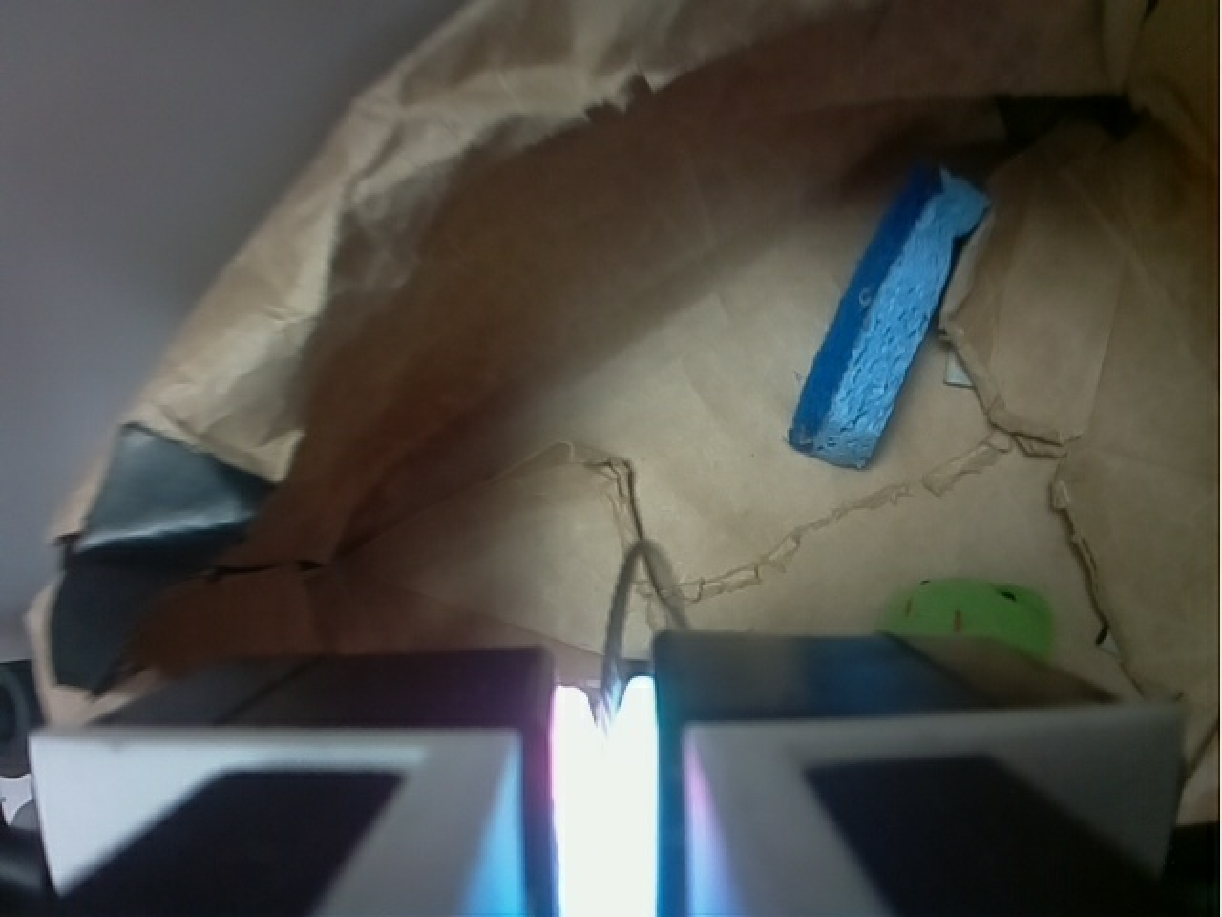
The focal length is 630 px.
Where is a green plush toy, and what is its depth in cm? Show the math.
Position in the image: (969, 616)
Edges: (899, 600), (1053, 626)
Apparent size = sqrt((1053 - 899)^2 + (626 - 600)^2) = 156 px
Physical size: about 4.0 cm
Depth = focal length * physical size / apparent size = 630 * 4.0 / 156 = 16.2 cm
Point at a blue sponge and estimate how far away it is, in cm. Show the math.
Position in the image: (888, 316)
Edges: (819, 460), (950, 173)
Apparent size = sqrt((950 - 819)^2 + (460 - 173)^2) = 315 px
Physical size: about 7.5 cm
Depth = focal length * physical size / apparent size = 630 * 7.5 / 315 = 15.0 cm
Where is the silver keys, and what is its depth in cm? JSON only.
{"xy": [615, 627], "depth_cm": 17.8}
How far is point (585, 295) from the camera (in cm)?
17.9
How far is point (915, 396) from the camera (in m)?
0.168
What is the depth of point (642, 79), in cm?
10.3
